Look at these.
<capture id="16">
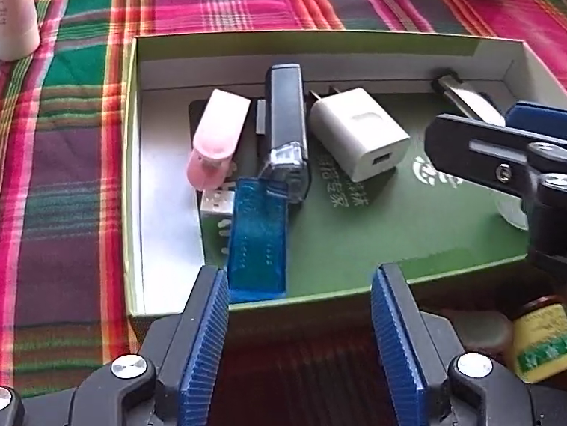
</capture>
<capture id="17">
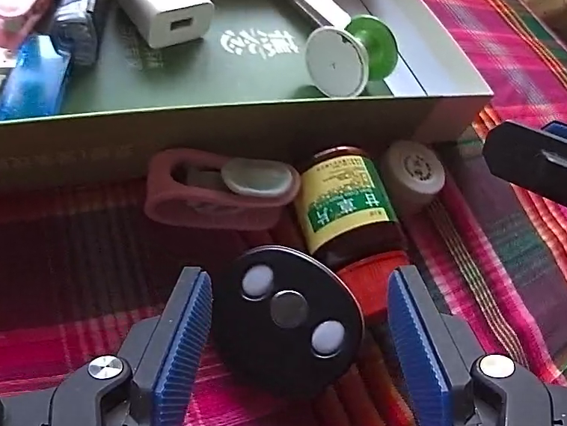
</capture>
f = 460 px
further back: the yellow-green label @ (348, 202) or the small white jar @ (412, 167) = small white jar
